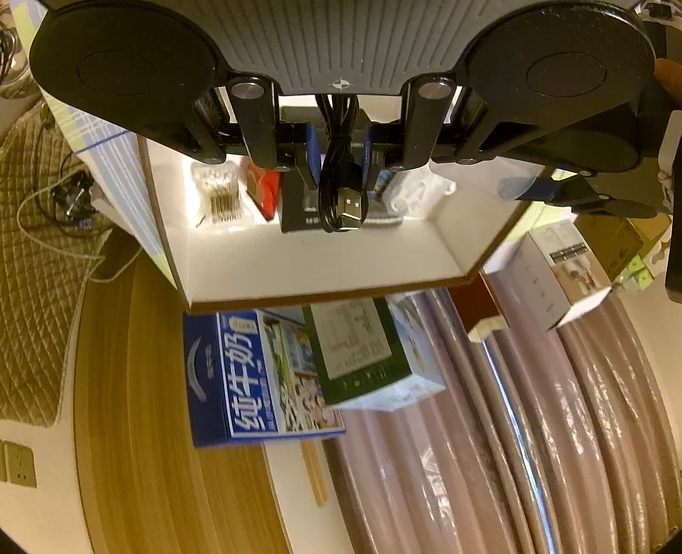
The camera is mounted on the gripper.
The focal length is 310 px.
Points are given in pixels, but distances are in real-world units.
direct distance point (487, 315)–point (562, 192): 33.5 centimeters.
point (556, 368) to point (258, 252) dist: 149.0 centimeters.
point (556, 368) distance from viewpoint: 119.0 centimeters.
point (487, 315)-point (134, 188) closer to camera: Point (134, 188).
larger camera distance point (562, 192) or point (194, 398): Point (194, 398).
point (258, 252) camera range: 34.4 centimeters.
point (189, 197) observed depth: 31.3 centimeters.
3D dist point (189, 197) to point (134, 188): 6.5 centimeters.
